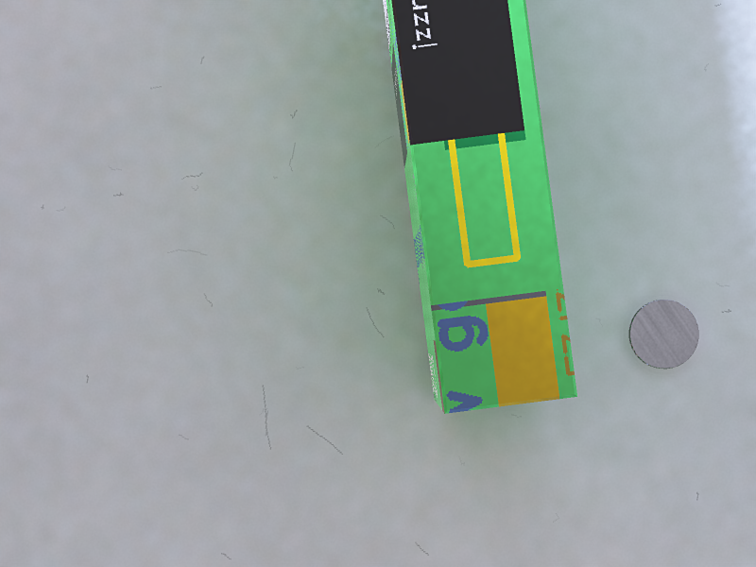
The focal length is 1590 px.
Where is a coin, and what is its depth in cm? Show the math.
Location: (663, 334)
Edges: (628, 334), (698, 334)
Apparent size = 698 − 628 = 70 px
True size ≈ 2.3 cm
Depth = focal length × true size / apparent size = 1590 × 2.3 / 70 = 52.2 cm
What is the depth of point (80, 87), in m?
0.520
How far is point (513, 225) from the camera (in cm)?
43.5
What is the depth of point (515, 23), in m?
0.437
